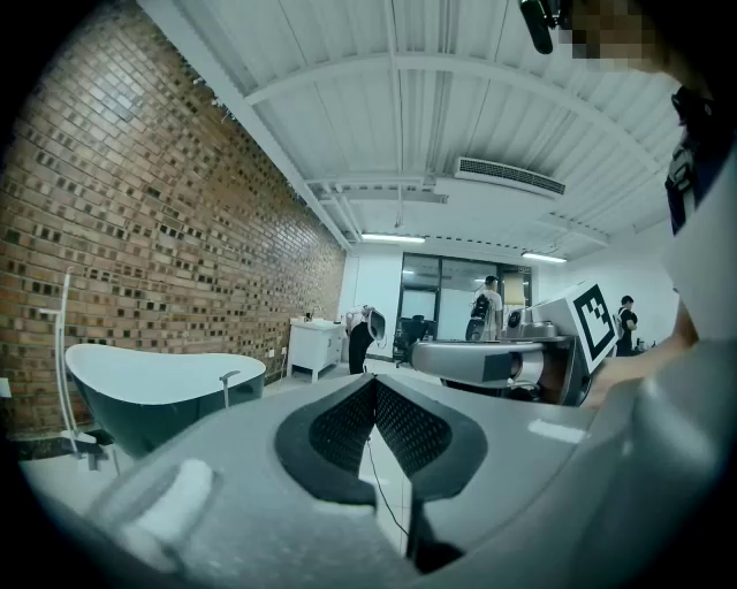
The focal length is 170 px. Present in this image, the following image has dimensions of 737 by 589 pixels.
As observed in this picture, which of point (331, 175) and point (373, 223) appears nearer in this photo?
point (331, 175)

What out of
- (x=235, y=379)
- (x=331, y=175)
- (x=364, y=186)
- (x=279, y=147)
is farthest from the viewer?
(x=364, y=186)

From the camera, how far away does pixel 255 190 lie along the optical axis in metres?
1.349

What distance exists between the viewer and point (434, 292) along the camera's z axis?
4002 mm

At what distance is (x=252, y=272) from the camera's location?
1515mm

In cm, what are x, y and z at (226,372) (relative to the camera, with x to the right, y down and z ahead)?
(-118.2, 67.3, 109.5)

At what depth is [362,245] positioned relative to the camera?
4.141m

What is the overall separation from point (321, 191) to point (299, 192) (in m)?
0.611

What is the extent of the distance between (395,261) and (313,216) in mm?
2138

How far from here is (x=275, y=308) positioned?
6.309 feet

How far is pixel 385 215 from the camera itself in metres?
3.157

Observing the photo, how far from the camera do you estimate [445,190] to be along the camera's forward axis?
70.94 inches

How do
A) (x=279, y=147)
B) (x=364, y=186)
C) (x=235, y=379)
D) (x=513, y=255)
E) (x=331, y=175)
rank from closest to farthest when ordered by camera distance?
(x=235, y=379) → (x=279, y=147) → (x=331, y=175) → (x=364, y=186) → (x=513, y=255)

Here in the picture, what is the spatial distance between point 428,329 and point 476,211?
2.659 m

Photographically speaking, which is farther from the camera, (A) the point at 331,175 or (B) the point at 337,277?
(B) the point at 337,277

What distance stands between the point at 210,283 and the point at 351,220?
243.3cm

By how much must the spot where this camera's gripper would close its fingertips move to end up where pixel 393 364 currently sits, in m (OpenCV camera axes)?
(0.462, 1.554, 3.457)

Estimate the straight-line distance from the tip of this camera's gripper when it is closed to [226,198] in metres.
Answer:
1.735

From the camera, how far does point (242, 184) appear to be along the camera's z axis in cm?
119.5

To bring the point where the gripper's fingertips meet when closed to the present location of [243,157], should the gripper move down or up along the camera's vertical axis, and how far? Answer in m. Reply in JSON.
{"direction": "up", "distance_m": 1.239}

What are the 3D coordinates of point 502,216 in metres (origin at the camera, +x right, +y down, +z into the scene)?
(2.286, -1.278, 2.482)

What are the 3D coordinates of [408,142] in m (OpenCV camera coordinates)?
(0.400, -1.615, 1.537)

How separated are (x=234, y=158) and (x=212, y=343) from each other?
156.8 centimetres

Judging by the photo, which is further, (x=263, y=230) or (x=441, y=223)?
(x=441, y=223)

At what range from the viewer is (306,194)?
2127 millimetres

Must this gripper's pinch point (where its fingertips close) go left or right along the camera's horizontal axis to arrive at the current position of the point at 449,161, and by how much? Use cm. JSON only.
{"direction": "right", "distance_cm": 92.0}

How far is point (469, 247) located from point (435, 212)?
58.91 inches
